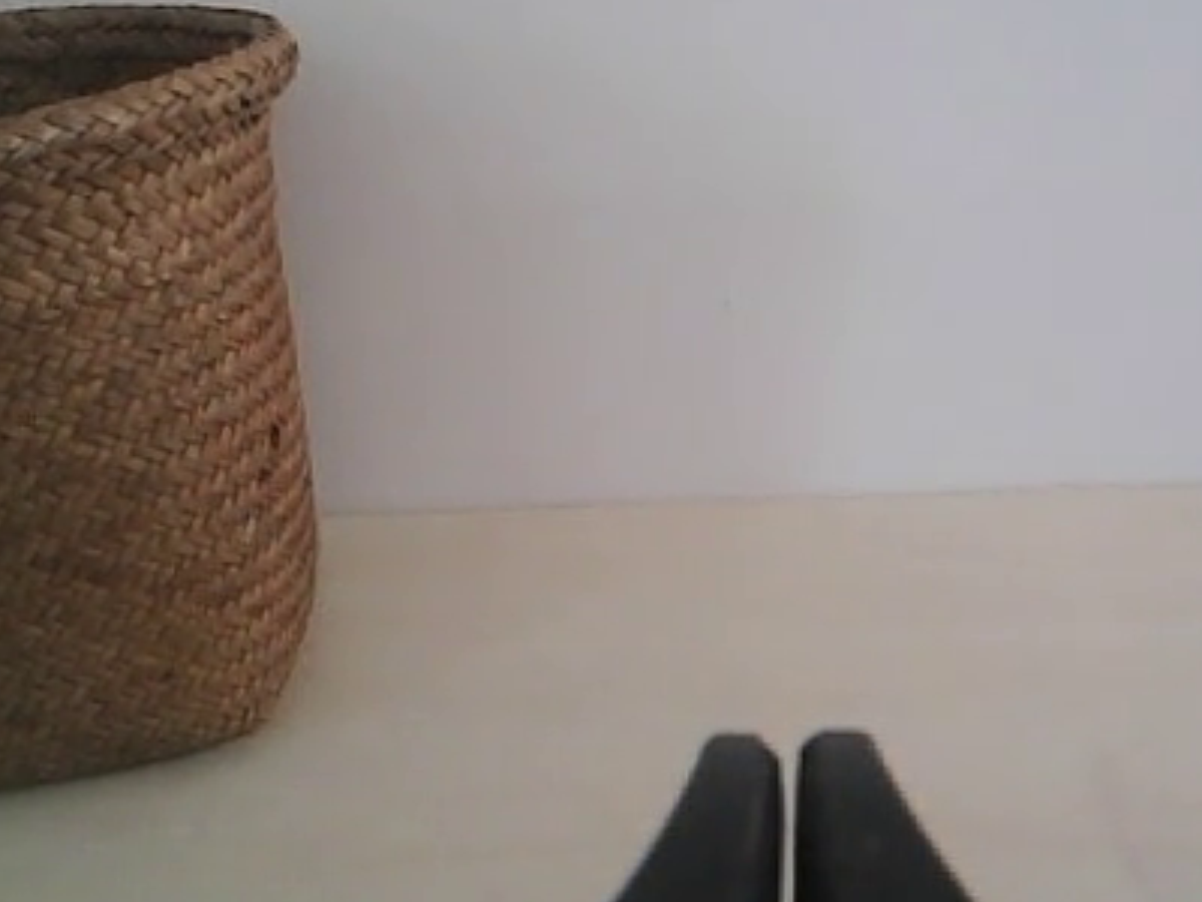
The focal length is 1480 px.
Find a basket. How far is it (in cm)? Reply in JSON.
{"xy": [85, 518], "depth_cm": 47.5}
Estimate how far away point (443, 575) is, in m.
0.651
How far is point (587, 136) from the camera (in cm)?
62.8
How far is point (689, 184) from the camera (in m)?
0.637
